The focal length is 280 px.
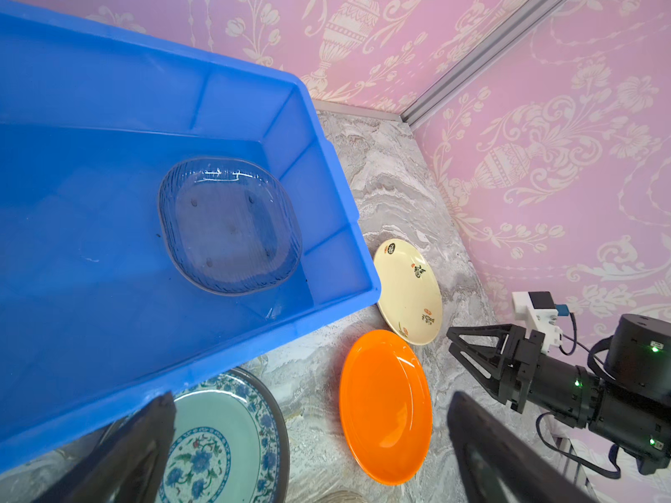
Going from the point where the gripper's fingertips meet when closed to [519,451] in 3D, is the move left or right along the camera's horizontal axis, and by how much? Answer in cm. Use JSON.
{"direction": "right", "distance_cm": 5.2}

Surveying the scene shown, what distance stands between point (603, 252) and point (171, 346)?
2.248ft

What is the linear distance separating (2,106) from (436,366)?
0.549 metres

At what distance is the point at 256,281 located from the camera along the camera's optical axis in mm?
284

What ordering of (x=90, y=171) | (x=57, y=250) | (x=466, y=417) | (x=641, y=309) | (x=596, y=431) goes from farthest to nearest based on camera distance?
(x=641, y=309) > (x=596, y=431) > (x=90, y=171) > (x=57, y=250) > (x=466, y=417)

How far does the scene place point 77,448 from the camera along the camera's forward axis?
179 millimetres

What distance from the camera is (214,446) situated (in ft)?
0.748

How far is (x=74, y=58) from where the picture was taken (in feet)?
0.613

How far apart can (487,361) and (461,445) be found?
1.082ft

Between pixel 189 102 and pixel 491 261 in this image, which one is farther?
pixel 491 261

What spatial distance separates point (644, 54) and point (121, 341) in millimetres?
766

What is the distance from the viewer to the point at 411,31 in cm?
46.2

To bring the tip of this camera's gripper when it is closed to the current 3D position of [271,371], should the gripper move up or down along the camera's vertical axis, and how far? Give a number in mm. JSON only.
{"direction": "down", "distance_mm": 64}

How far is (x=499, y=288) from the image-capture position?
26.01 inches

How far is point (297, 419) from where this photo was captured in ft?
0.931

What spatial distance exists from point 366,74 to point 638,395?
536 mm

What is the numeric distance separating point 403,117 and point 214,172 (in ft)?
1.824

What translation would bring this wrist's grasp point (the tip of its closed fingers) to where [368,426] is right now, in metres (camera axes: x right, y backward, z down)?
(0.045, -0.235, 0.139)

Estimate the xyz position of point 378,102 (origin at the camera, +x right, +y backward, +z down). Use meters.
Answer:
(0.089, -0.612, -0.301)

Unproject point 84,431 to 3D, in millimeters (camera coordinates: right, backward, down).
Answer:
(-114, -119, 76)

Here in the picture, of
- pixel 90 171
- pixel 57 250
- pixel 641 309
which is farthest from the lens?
pixel 641 309

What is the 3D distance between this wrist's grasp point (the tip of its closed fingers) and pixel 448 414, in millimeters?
47

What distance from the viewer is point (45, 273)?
0.189 metres

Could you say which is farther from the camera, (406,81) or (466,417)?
(406,81)

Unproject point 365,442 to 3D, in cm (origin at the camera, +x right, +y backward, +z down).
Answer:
(3.1, -31.9, 19.8)

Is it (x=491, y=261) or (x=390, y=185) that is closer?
(x=390, y=185)

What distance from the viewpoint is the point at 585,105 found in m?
0.518
